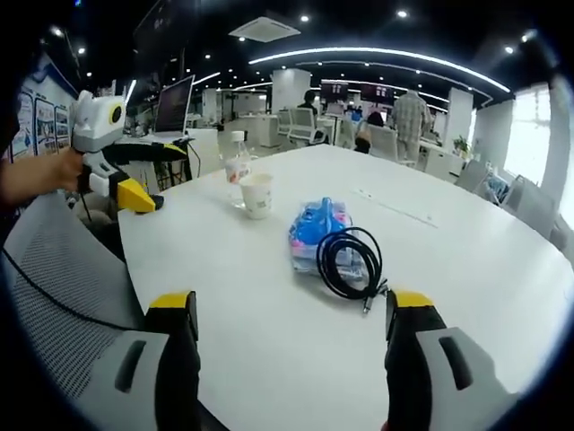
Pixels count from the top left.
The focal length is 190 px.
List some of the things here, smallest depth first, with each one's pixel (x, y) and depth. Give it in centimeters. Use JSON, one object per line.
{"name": "black coiled cable", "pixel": [327, 248], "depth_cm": 26.3}
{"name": "white paper cup", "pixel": [256, 188], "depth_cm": 36.7}
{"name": "blue plastic package", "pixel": [316, 219], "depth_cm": 37.6}
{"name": "clear plastic bottle", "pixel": [237, 166], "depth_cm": 39.7}
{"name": "black computer monitor", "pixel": [174, 100], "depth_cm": 57.2}
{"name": "gray mesh chair", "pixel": [384, 140], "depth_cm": 182.0}
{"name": "black computer monitor", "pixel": [381, 94], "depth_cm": 245.1}
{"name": "gray mesh chair", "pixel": [303, 129], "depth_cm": 281.5}
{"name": "black computer monitor", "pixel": [329, 92], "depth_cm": 314.8}

